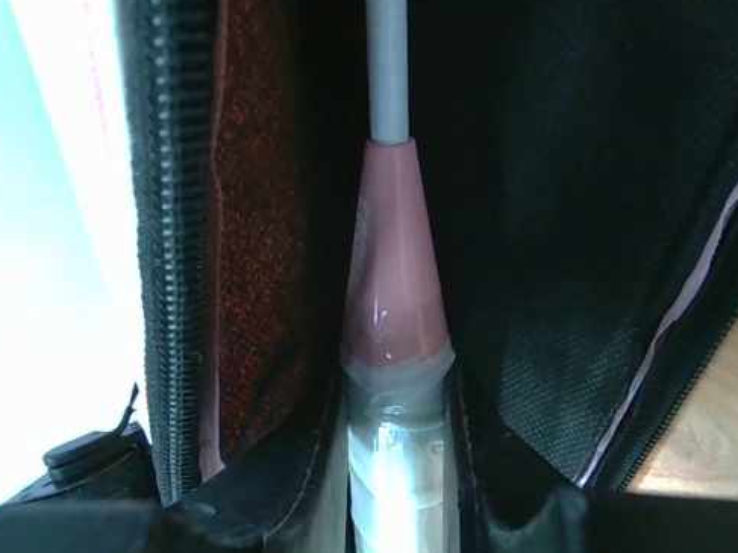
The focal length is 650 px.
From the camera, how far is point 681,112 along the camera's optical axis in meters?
0.10

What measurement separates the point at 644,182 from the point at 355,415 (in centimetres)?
6.6

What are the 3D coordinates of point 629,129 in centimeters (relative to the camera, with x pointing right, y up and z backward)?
(4.3, 2.4, -10.5)

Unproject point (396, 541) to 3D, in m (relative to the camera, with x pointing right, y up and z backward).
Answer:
(0.006, -0.055, -0.132)

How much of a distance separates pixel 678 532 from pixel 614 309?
0.10 meters

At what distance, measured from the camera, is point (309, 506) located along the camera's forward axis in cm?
7.1

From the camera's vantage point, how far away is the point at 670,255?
10.8 centimetres

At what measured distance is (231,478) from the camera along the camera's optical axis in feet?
0.27

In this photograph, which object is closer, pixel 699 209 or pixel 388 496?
pixel 699 209

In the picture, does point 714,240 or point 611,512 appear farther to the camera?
point 714,240

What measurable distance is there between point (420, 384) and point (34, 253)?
608mm

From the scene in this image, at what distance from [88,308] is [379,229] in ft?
2.10

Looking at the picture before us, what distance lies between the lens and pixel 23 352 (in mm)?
660

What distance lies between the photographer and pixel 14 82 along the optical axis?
567 mm

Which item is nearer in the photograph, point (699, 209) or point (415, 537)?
point (699, 209)

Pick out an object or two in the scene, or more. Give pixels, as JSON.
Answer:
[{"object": "grey shaft", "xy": [385, 34]}]

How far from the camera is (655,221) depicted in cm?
10.8

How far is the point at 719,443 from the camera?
120mm
